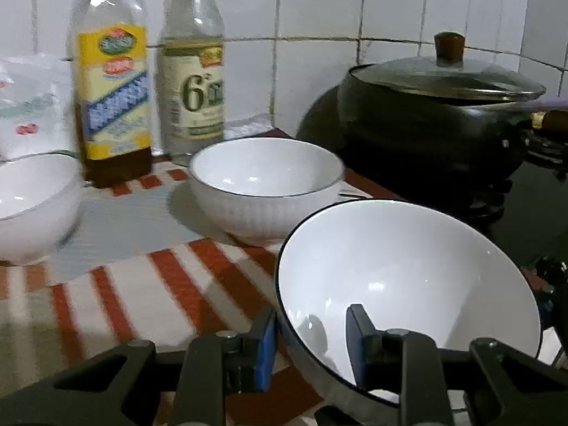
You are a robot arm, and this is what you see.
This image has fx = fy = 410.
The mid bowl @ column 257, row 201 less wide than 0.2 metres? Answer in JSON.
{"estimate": true}
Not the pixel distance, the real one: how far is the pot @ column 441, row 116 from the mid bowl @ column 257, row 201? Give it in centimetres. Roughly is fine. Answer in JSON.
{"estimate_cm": 24}
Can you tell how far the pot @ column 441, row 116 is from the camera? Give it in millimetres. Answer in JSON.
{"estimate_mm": 394}
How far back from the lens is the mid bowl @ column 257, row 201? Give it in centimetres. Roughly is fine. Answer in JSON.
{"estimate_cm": 26}
